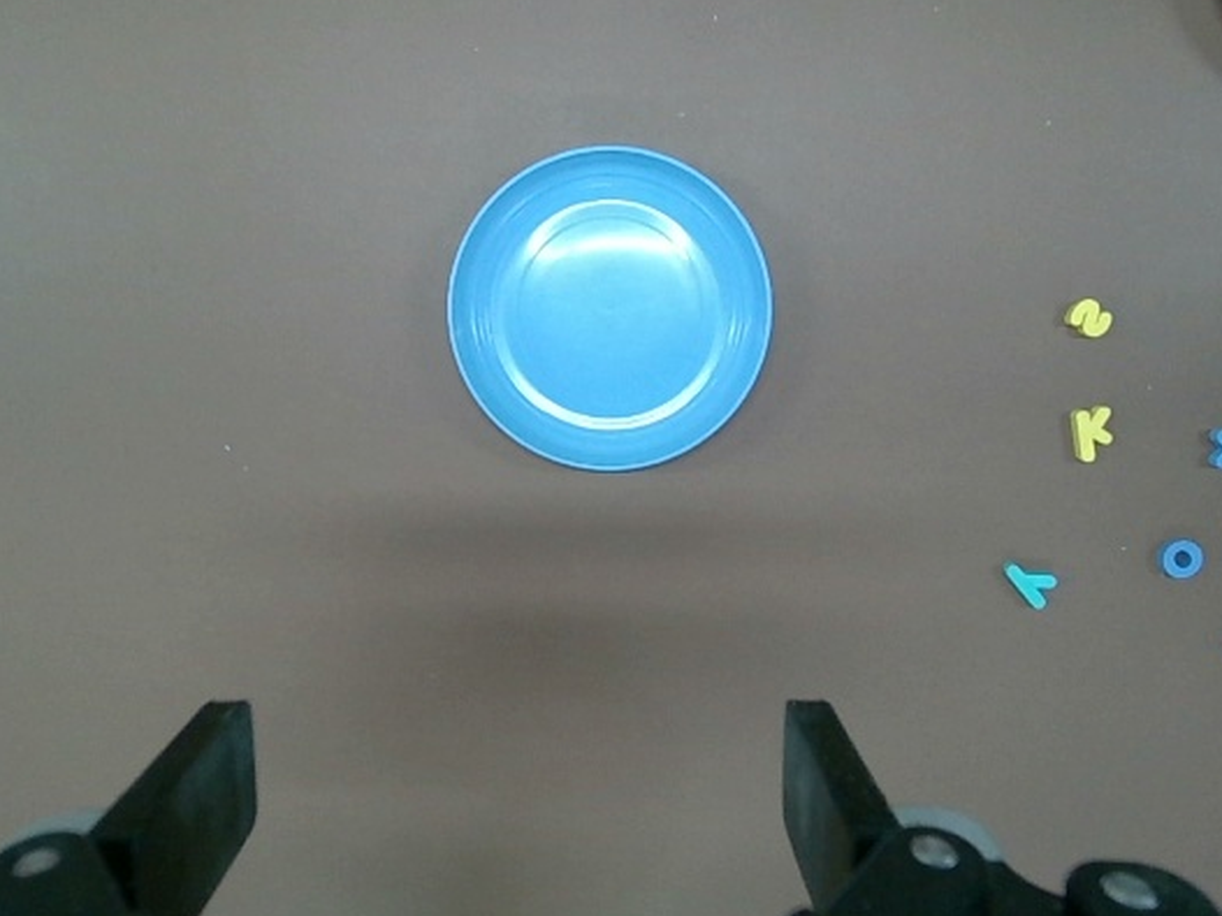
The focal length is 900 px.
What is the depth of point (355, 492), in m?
0.587
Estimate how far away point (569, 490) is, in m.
0.583
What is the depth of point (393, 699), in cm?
59.7
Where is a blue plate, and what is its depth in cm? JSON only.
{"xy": [608, 295], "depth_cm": 56.2}
